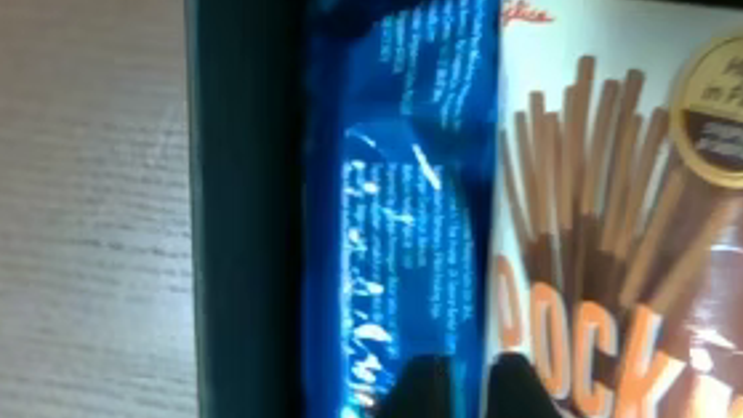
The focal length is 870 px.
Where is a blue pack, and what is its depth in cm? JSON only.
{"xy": [398, 155], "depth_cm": 17.3}
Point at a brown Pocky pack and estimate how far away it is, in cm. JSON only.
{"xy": [707, 134], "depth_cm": 14.1}
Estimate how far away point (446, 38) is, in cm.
17.1
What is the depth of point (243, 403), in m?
0.162
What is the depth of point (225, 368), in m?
0.153
